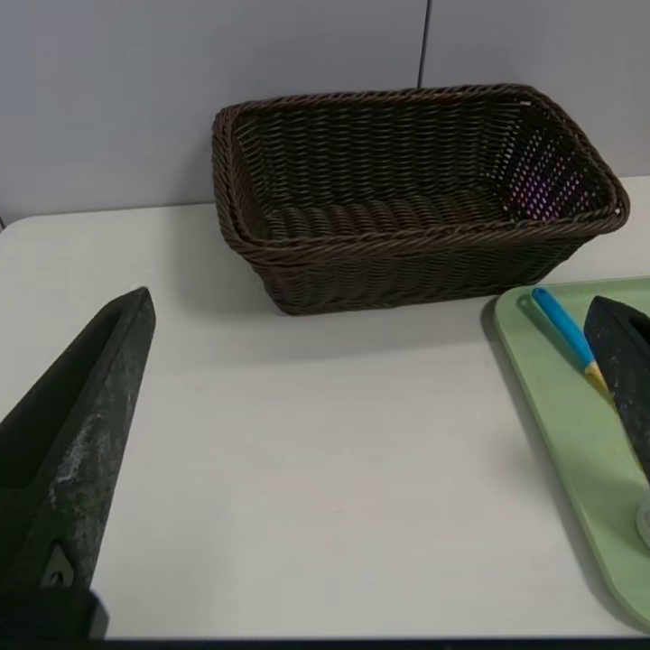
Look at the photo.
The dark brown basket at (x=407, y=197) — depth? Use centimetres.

Close to 56.7 centimetres.

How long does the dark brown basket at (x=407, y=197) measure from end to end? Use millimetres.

Somewhere around 294 millimetres.

